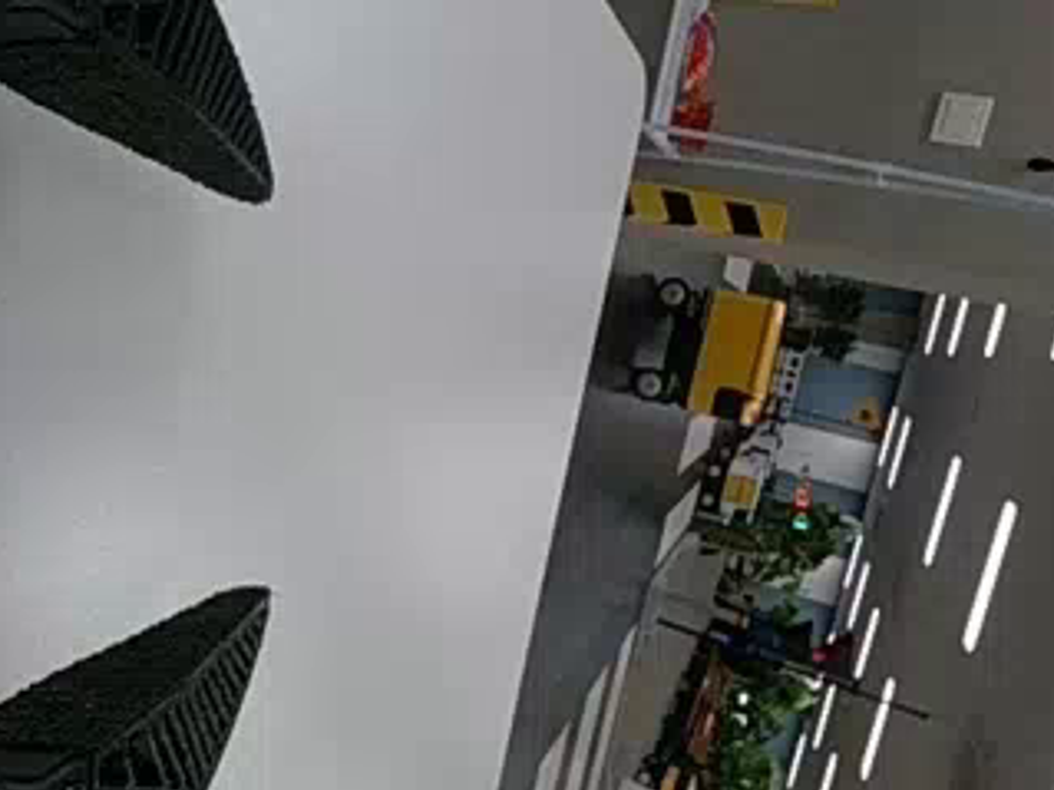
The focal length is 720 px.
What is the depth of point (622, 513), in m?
4.876
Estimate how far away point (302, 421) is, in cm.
27.3
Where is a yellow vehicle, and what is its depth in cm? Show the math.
Pixel: (725, 338)
Endpoints: (692, 411), (724, 293)
Apparent size = √((724 − 692)² + (411 − 293)²) = 122 px
Actual size ≈ 69.5 cm
Distance from the camera = focal length × actual size / apparent size = 720 × 69.5 / 122 = 410.2 cm
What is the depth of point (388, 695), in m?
0.397
